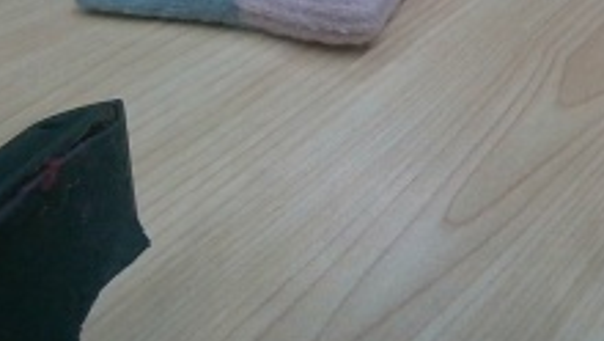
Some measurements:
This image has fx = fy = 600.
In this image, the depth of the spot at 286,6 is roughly 20.3 centimetres.
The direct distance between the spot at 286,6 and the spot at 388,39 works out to 3.7 centimetres.
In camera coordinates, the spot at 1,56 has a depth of 21.6 centimetres.
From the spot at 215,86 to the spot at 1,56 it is 8.0 centimetres.
